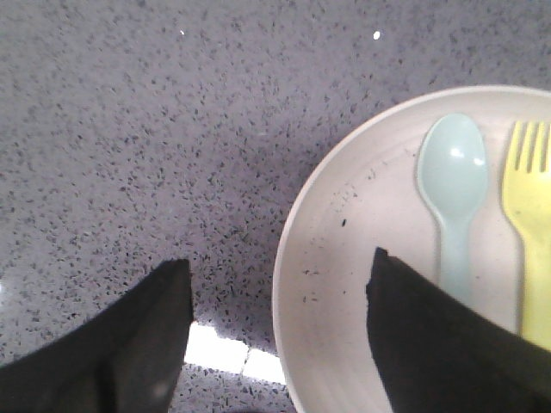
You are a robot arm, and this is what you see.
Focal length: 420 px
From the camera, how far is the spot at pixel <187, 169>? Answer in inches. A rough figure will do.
9
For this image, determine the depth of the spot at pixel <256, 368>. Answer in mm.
208
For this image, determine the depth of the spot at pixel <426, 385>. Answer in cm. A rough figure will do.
8
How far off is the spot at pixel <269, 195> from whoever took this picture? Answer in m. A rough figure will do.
0.22
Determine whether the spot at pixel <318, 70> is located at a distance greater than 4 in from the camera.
yes
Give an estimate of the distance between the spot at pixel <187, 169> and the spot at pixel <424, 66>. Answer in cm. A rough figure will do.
14
